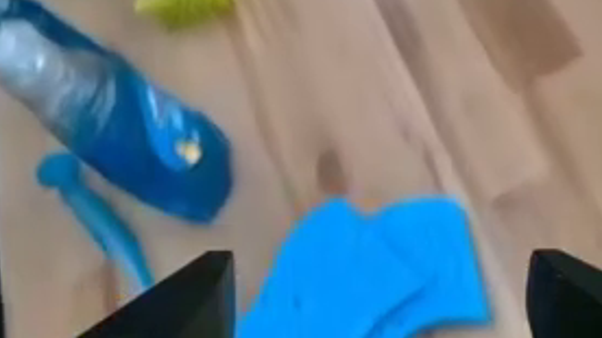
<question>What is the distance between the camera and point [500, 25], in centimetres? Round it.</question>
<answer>40 centimetres.</answer>
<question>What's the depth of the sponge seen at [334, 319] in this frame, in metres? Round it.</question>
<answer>0.36 metres.</answer>
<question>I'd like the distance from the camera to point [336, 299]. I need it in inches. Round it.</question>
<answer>14 inches.</answer>
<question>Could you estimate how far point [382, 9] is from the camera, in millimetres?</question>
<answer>437 millimetres.</answer>
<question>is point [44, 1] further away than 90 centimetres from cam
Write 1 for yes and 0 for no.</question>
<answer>0</answer>
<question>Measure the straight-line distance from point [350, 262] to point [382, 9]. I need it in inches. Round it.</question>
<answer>7 inches.</answer>
